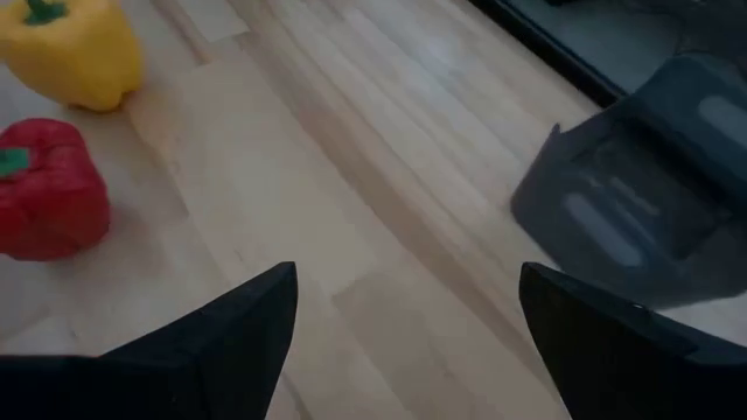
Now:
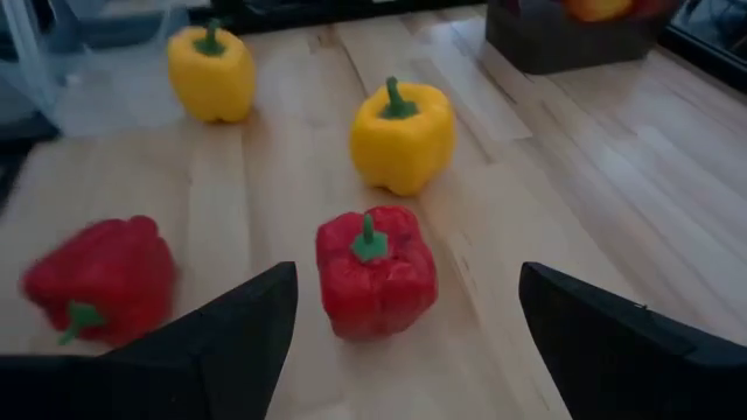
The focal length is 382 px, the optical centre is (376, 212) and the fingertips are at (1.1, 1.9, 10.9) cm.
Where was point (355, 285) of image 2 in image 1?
out of view
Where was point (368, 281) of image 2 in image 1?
[5, 197]
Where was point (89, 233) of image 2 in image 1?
out of view
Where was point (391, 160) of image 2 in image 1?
[54, 72]
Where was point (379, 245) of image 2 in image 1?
[20, 160]
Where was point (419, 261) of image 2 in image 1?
[65, 168]
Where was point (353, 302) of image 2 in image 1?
out of view
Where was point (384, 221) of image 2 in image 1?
[24, 135]
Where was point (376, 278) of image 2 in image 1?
[15, 192]
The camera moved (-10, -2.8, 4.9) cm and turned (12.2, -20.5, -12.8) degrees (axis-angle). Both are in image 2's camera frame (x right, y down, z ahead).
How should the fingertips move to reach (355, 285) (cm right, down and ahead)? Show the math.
Same point in image 1: out of view, so can't triangulate
Estimated depth ≈ 18.2 cm
Right of the camera = (x - centre x) × depth / focal length = (355 - 376) × 18.2 / 382 = -1.0 cm
Down from the camera = (y - centre y) × depth / focal length = (285 - 212) × 18.2 / 382 = 3.5 cm
Offset = (right, down, depth) - fingertips = (-1.0, 3.5, 18.2) - (1.1, 1.9, 10.9) = (-2.1, 1.6, 7.3) cm
Between the fingers? no
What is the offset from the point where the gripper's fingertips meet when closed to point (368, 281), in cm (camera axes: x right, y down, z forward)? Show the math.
Same point in image 1: (5, 197)
Lens distortion: small
With the camera's turn undone = (5, 197) rotated by (-12.2, 20.5, 12.8) degrees = (210, 222)
Disparity in x = 210 - 368 = -158 px
Pixels from centre = 210 - 376 = -166 px
Depth = (focal length × move right - pixels from centre × move ahead) / disparity = (382 × (-10) - (-166) × 4.9) / (-158) = (-3820 - (-813.4)) / (-158) = -3006.6 / (-158) = 19.0 cm
Right of the camera = (x - centre x) × depth / focal length = (368 - 376) × 19.0 / 382 = -0.4 cm
Down from the camera = (y - centre y) × depth / focal length = (281 - 212) × 19.0 / 382 = 3.4 cm
Offset = (right, down, depth) - fingertips = (-0.4, 3.4, 19.0) - (1.1, 1.9, 10.9) = (-1.5, 1.5, 8.1) cm
Between the fingers? no
